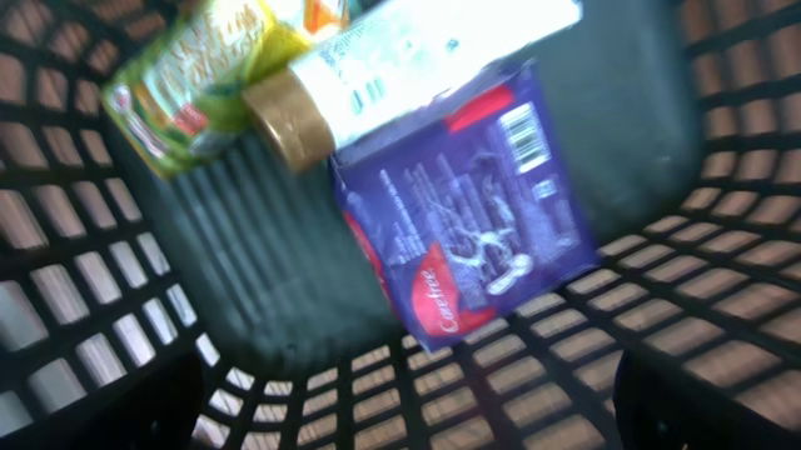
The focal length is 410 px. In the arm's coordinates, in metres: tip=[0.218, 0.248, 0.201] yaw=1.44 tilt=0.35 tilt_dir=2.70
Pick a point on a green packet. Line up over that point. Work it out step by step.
Green packet: at (173, 105)
Where the gripper would land: (374, 261)
Gap right in the image ≈ -0.098 m
Gap up in the image ≈ 0.078 m
Image right, in the arm's axes = (cos(yaw), sin(yaw)) = (cos(1.44), sin(1.44)) = (0.130, 0.991)
Image up, in the arm's axes = (-sin(yaw), cos(yaw)) = (-0.991, 0.130)
Move = gap right × image right + gap up × image up = -0.098 × (0.130, 0.991) + 0.078 × (-0.991, 0.130) = (-0.090, -0.087) m
Goal = tip + move = (0.218, 0.248) + (-0.090, -0.087) = (0.128, 0.161) m
Distance to move = √((-0.090)² + (-0.087)²) = 0.125 m
Lined up to begin with (within 0.02 m)? 0.125 ≥ 0.02, so no
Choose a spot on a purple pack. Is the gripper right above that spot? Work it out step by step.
Purple pack: at (466, 219)
Where the gripper would land: (374, 261)
Gap right in the image ≈ 0.047 m
Gap up in the image ≈ 0.023 m
Image right, in the arm's axes = (cos(yaw), sin(yaw)) = (cos(1.44), sin(1.44)) = (0.130, 0.991)
Image up, in the arm's axes = (-sin(yaw), cos(yaw)) = (-0.991, 0.130)
Move = gap right × image right + gap up × image up = 0.047 × (0.130, 0.991) + 0.023 × (-0.991, 0.130) = (-0.017, 0.050) m
Goal = tip + move = (0.218, 0.248) + (-0.017, 0.050) = (0.201, 0.298) m
Distance to move = √((-0.017)² + 0.050²) = 0.053 m
Lined up (within 0.02 m)? 0.053 ≥ 0.02, so no
